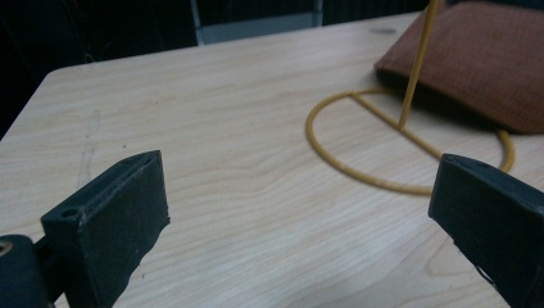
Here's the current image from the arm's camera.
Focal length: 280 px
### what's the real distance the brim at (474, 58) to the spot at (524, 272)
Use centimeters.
24.1 centimeters

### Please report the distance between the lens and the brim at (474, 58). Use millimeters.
241 millimeters

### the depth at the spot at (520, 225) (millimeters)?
63 millimeters

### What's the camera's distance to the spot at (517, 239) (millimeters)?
64 millimeters

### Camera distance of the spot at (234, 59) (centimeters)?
42.6 centimeters

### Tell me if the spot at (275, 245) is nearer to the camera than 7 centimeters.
no

